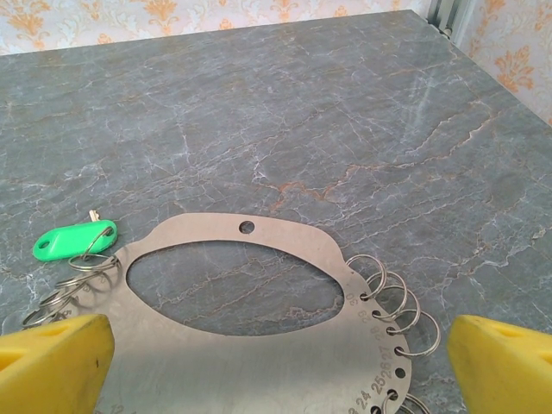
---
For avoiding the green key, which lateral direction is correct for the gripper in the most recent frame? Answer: Right.
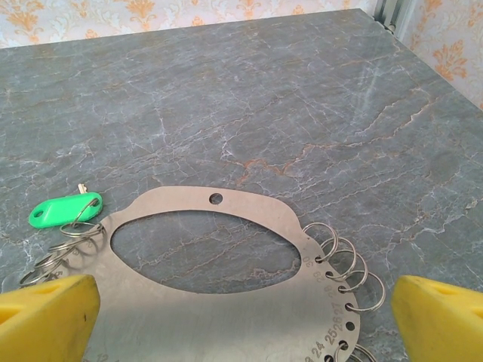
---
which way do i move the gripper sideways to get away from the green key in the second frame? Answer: Right.
